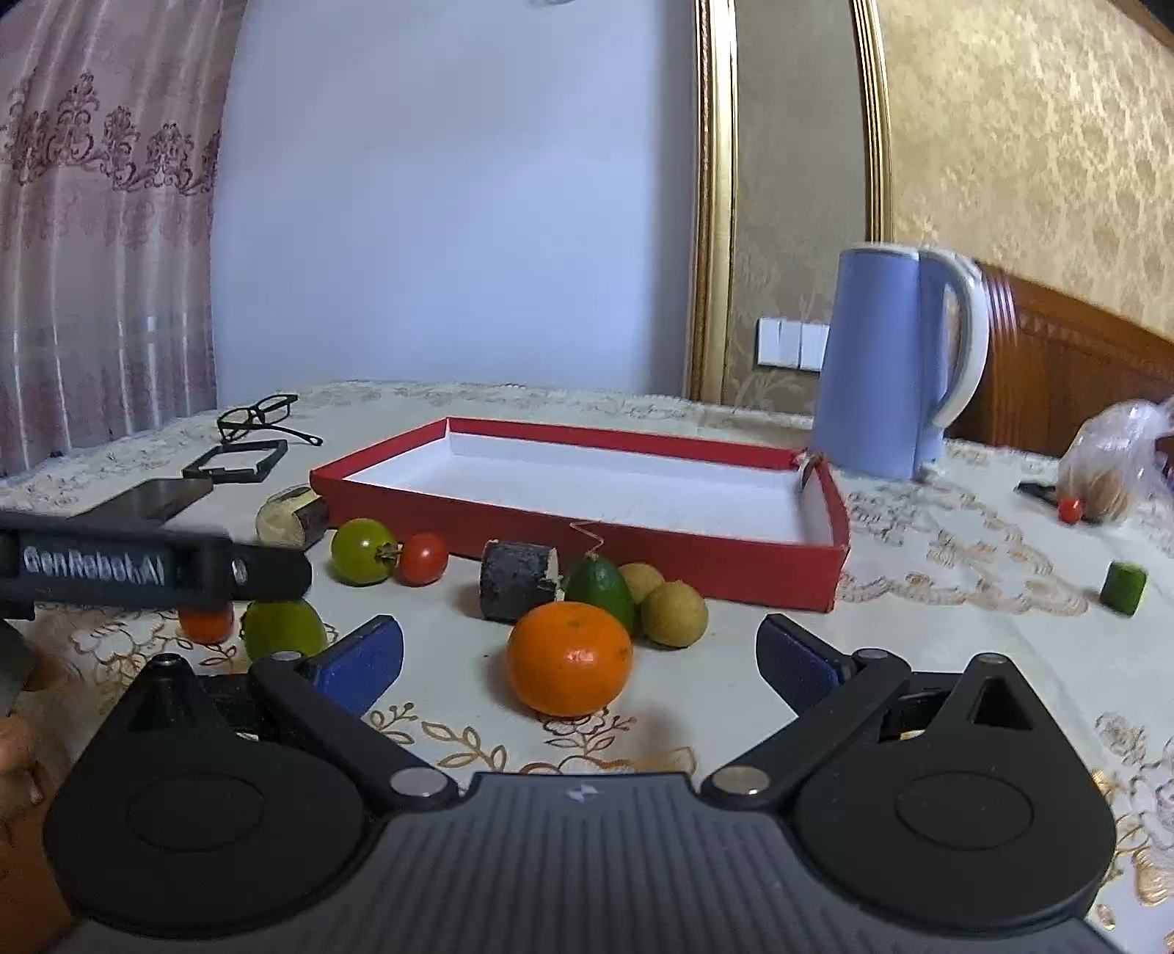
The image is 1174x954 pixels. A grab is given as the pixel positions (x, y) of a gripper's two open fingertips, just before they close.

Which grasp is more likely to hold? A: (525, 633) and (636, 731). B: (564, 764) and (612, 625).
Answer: A

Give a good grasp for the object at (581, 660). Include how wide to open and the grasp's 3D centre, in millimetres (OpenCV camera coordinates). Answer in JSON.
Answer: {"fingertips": [[500, 638], [667, 708]], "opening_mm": 73, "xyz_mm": [-1, 67, 194]}

